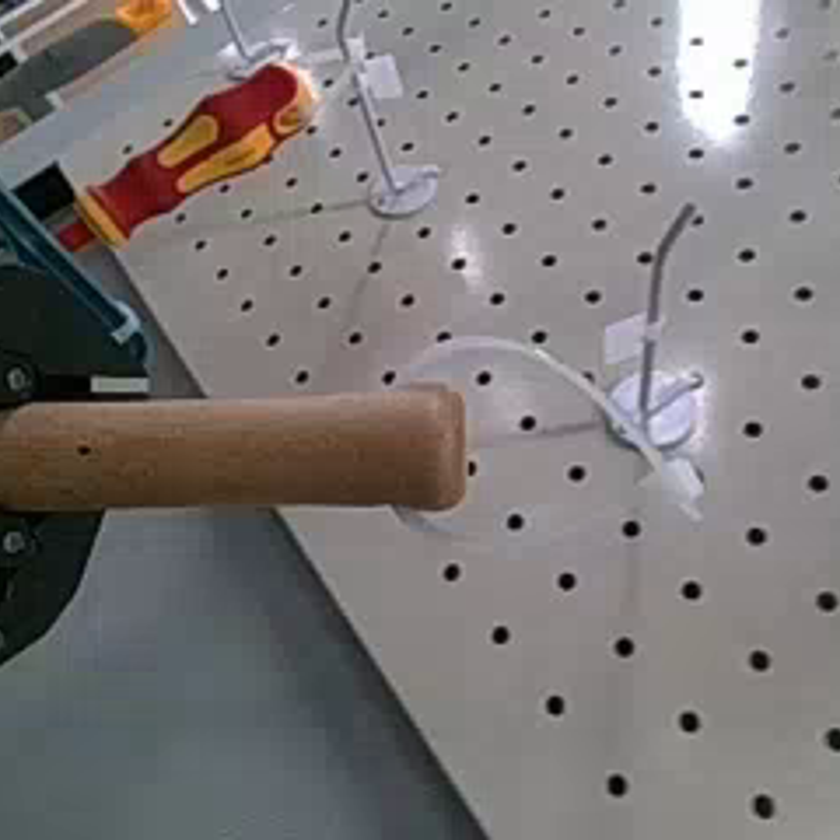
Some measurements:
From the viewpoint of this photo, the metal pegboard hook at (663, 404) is 11.0 inches away.
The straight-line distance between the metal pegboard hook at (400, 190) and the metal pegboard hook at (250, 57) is 6.9 inches.
